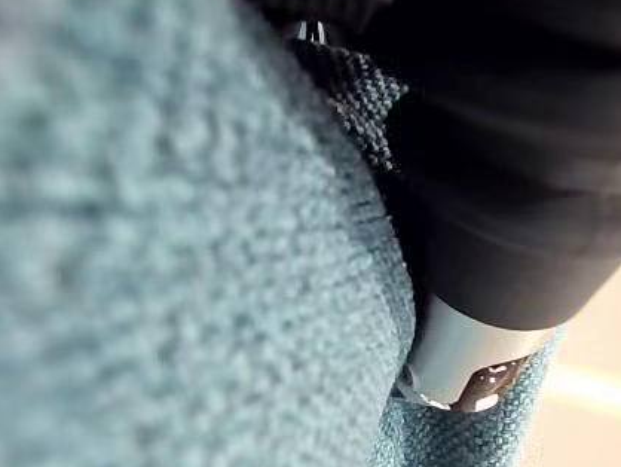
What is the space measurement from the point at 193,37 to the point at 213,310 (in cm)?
3.4

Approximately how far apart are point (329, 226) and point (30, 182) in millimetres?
38

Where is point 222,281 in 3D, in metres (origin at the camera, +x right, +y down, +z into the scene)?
(-0.011, 0.006, 0.061)

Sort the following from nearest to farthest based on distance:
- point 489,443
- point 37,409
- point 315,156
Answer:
1. point 37,409
2. point 315,156
3. point 489,443

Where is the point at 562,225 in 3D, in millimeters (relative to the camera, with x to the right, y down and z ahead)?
(36, -1, 61)

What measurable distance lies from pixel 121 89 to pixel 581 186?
0.190ft

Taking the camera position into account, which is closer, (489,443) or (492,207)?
(492,207)

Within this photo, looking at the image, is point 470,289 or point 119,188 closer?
point 119,188

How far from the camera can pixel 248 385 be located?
6.7cm

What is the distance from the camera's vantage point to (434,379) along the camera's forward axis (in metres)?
0.091

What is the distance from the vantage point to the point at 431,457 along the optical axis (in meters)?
0.114

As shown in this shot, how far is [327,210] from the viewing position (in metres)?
0.070

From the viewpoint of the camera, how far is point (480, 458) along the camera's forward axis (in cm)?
10.6

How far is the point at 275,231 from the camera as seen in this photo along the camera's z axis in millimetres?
62

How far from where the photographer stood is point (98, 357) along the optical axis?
0.177ft

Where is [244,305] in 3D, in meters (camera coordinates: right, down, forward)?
(-0.009, 0.010, 0.063)

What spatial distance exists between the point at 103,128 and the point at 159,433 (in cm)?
3.9

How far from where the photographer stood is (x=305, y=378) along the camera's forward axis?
0.070m

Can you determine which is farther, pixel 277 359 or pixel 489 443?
pixel 489 443

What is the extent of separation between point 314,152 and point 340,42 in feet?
0.099

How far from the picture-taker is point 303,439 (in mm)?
72

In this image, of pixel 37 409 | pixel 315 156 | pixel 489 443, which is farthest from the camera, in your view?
pixel 489 443

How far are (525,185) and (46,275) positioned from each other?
0.059m
